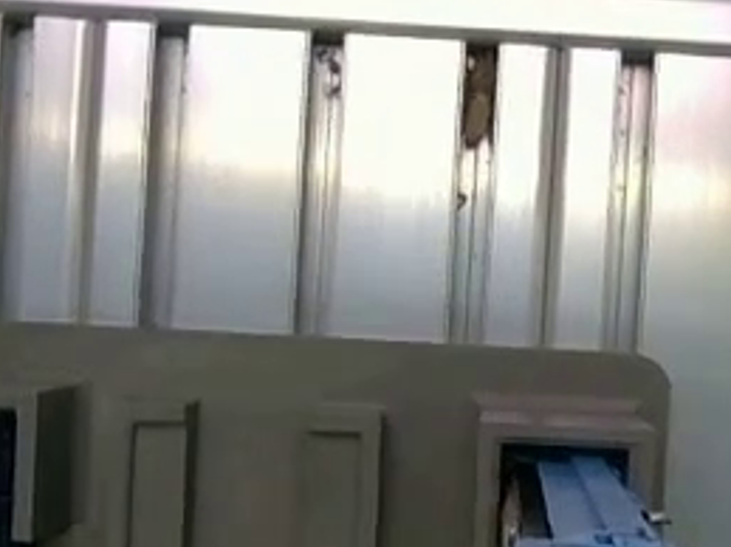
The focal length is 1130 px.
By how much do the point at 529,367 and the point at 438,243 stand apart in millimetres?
40

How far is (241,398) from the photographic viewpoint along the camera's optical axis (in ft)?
0.93

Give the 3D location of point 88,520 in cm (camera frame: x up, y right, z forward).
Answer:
(-6.2, -6.8, 28.8)

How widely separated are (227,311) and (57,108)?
0.07 m

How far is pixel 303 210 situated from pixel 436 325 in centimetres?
4.6

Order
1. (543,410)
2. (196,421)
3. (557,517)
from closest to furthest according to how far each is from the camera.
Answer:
(557,517)
(543,410)
(196,421)

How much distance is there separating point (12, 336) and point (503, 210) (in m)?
0.13

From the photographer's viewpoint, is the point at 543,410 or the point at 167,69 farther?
the point at 167,69

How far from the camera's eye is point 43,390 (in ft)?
0.89

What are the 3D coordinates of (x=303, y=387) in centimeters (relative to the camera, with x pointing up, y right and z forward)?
(-2.9, -1.5, 28.2)

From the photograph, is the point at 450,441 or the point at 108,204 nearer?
the point at 450,441

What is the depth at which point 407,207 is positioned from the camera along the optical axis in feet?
0.95

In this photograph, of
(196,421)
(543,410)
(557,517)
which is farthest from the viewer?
(196,421)

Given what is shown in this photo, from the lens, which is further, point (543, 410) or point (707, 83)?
point (707, 83)

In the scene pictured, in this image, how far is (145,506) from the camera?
280 mm

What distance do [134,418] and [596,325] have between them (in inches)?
4.61

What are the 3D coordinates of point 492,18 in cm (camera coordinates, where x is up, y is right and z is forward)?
(6.6, 3.3, 29.0)

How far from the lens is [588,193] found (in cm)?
28.6

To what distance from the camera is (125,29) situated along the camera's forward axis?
0.30 metres

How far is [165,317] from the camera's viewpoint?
0.981 feet

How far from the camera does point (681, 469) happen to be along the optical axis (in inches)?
11.06

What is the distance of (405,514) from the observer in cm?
27.7

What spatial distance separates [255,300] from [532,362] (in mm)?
73
